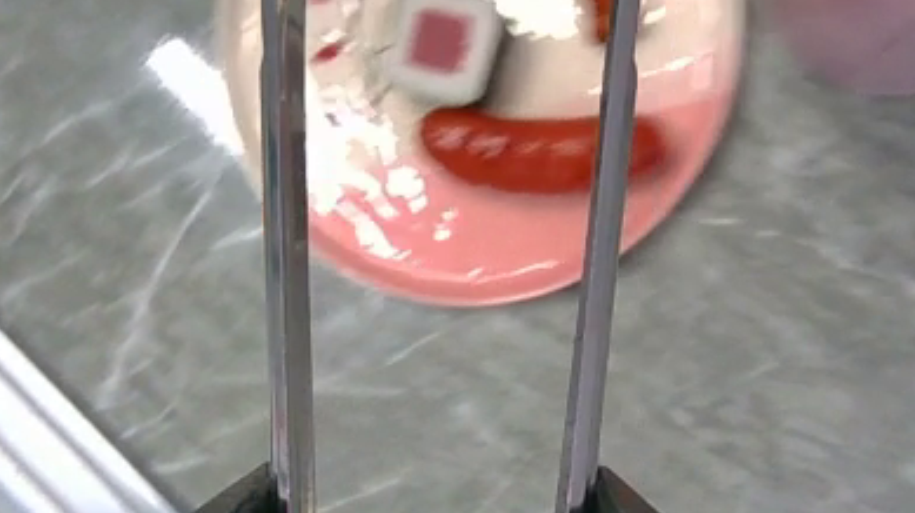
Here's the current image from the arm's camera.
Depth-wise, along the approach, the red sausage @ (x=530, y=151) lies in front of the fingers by 20.0 centimeters.
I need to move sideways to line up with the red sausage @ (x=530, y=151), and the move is 2.7 centimeters to the right.
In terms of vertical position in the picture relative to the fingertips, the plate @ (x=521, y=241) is further up.
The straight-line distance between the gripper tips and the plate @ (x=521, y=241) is 23.7 centimeters.
